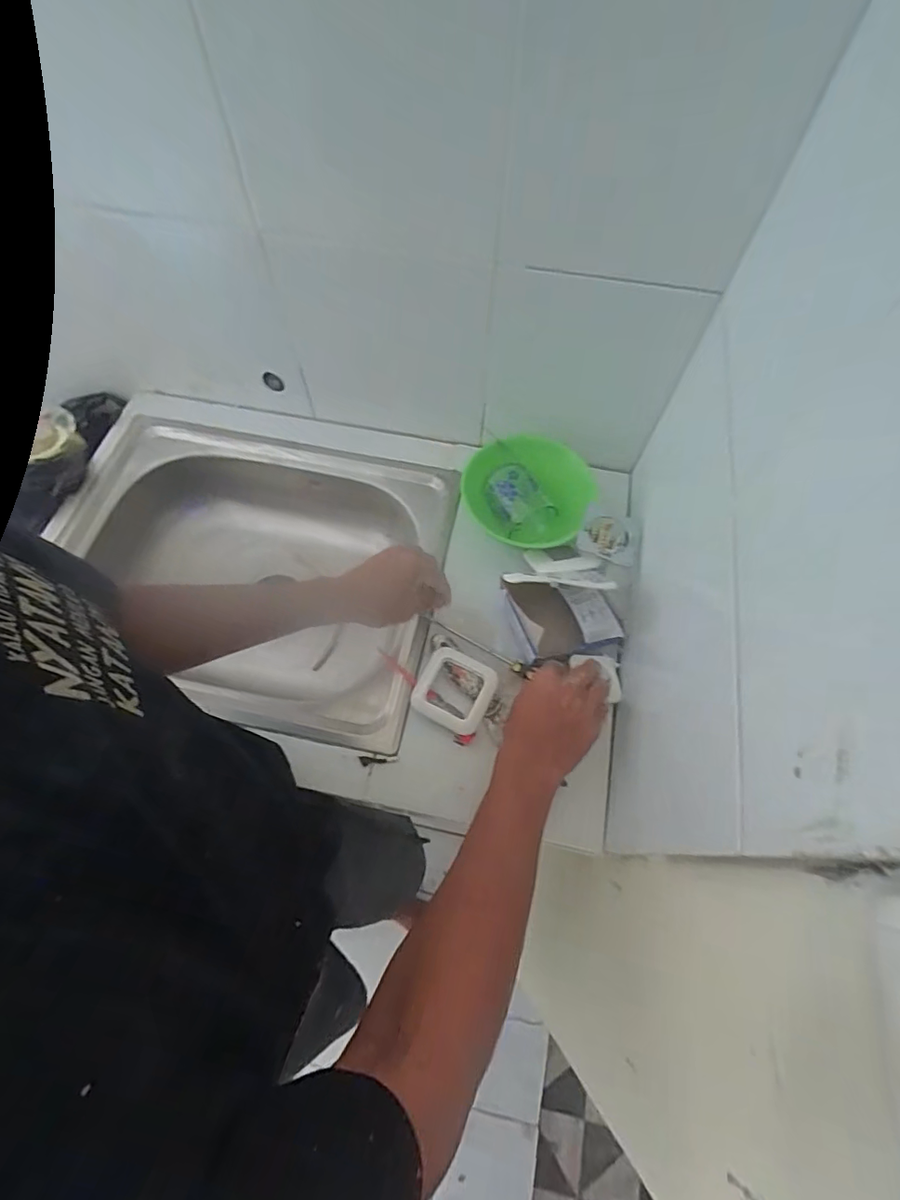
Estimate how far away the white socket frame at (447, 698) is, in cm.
57.9
